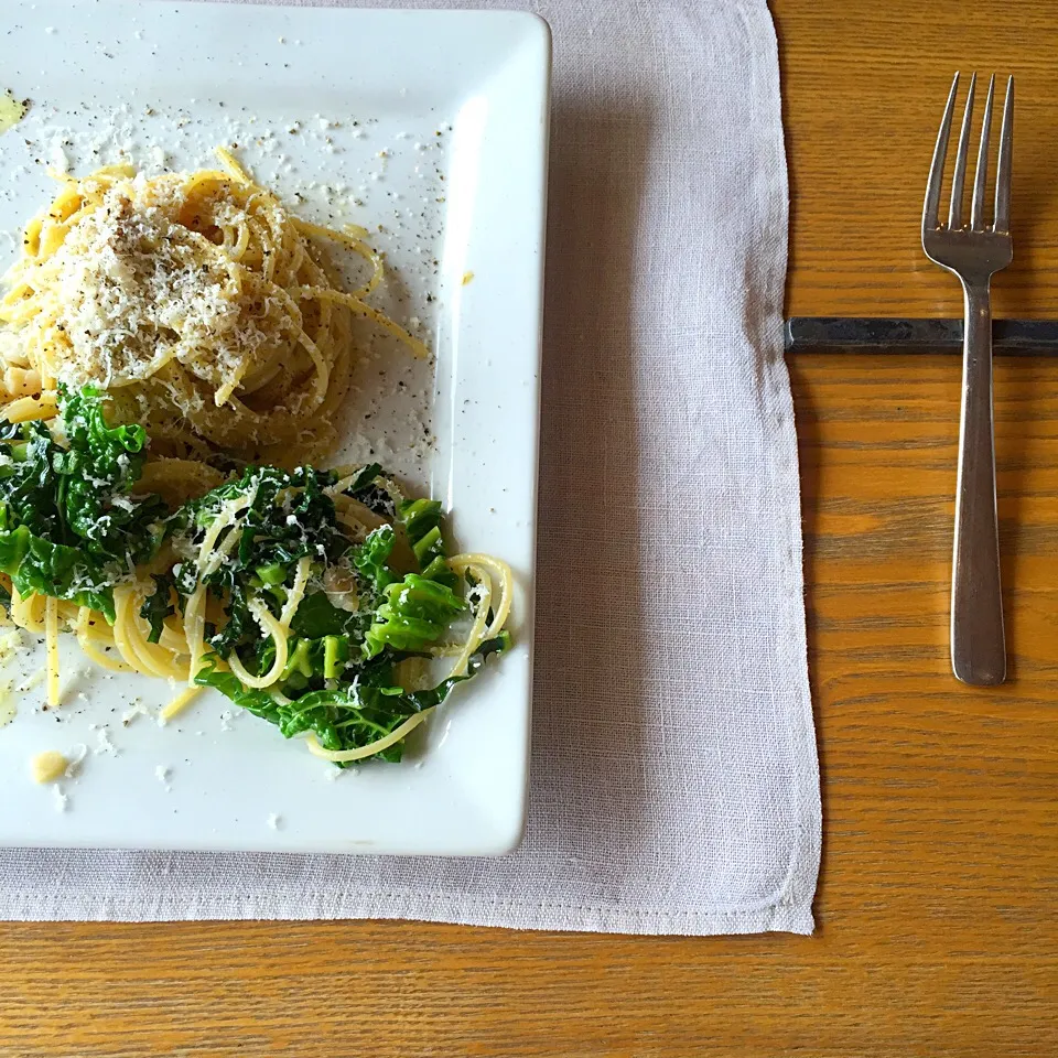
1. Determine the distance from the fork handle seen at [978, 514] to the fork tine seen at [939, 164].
12.7 cm
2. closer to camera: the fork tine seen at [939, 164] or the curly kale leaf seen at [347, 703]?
the curly kale leaf
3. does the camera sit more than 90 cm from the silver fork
no
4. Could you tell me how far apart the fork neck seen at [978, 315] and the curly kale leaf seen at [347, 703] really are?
24.5 cm
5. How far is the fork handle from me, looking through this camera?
47.0 cm
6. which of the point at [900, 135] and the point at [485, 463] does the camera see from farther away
the point at [900, 135]
